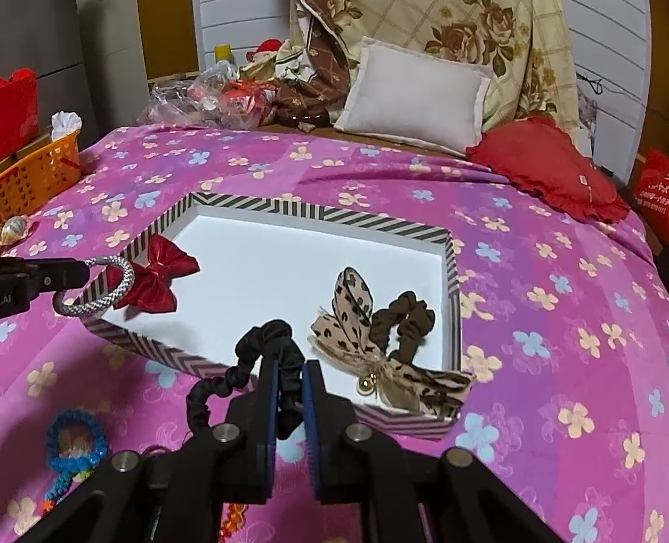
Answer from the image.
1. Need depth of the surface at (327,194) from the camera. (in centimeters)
That's 47.6 centimeters.
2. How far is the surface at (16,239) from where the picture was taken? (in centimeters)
I'd estimate 35.0 centimeters.
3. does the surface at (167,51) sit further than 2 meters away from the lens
Nope.
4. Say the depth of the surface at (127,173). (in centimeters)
It's roughly 55.2 centimeters from the lens.
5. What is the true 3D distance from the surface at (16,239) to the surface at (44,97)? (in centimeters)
103.8 centimeters
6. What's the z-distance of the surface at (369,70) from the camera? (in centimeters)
Roughly 86.5 centimeters.
